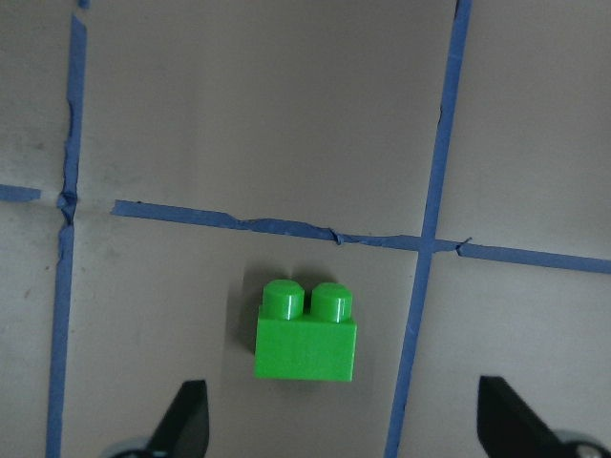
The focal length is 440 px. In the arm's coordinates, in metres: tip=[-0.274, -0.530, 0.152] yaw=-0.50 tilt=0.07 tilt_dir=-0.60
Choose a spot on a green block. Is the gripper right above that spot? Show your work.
Green block: pixel (302, 345)
Going straight down, the gripper lands at: (314, 301)
Gap right in the image ≈ -0.008 m
Gap up in the image ≈ -0.026 m
Image right, in the arm's axes = (cos(yaw), sin(yaw)) = (cos(-0.50), sin(-0.50)) = (0.878, -0.479)
Image up, in the arm's axes = (-sin(yaw), cos(yaw)) = (0.479, 0.878)
Move = gap right · image right + gap up · image up = -0.008 · (0.878, -0.479) + (-0.026) · (0.479, 0.878) = (-0.019, -0.019) m
New position = tip + move = (-0.274, -0.530) + (-0.019, -0.019) = (-0.293, -0.549) m
Length of the move = √((-0.019)² + (-0.019)²) = 0.027 m
Lined up (within 0.02 m)? 0.027 ≥ 0.02, so no
